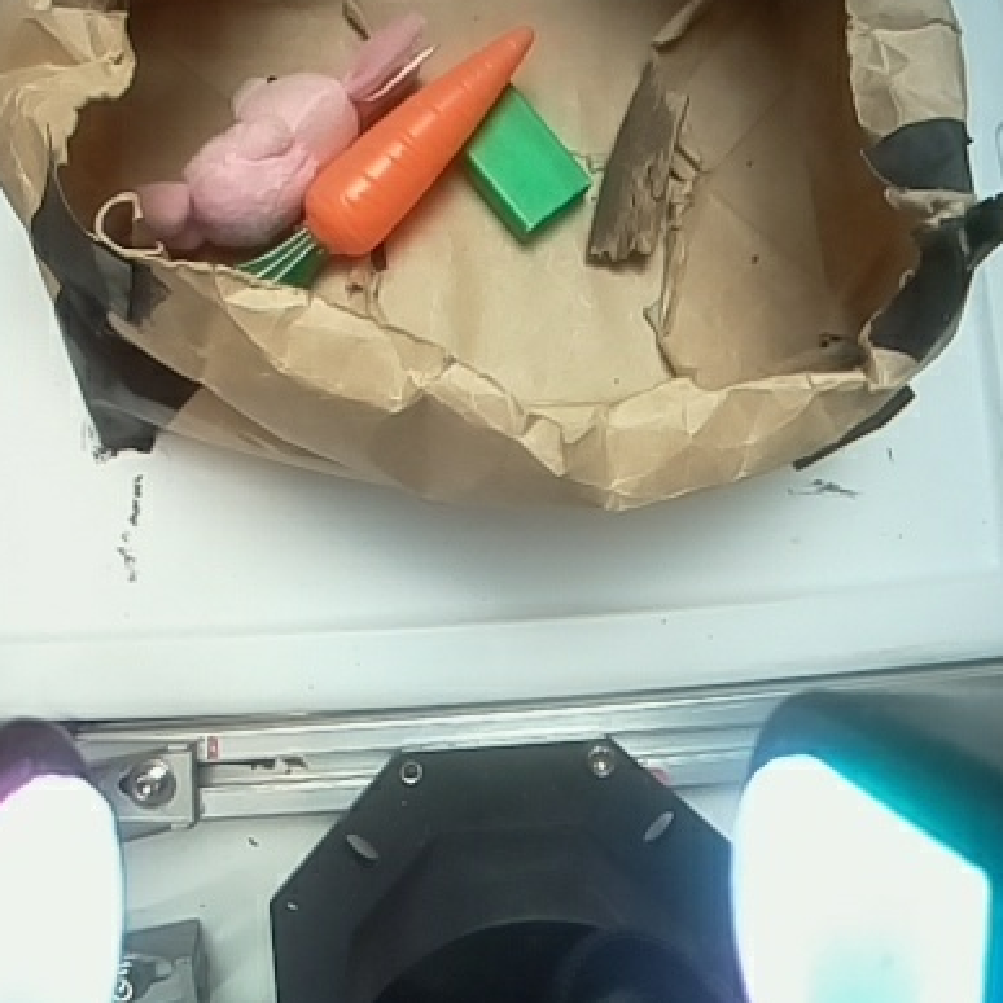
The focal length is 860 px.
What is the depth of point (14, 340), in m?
0.29
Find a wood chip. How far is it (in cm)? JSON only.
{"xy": [641, 172], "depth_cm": 28.3}
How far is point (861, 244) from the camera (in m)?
0.28
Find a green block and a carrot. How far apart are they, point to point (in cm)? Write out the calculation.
Green block: pixel (527, 172), depth ≈ 28.7 cm
Carrot: pixel (418, 143), depth ≈ 27.5 cm
Difference in the image plane ≈ 3.7 cm
Depth difference = 28.7 - 27.5 = 1.2 cm
Distance = √(difference in the image plane² + depth difference²) = √(3.7² + 1.2²) = 3.9 cm
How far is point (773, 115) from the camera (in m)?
0.29
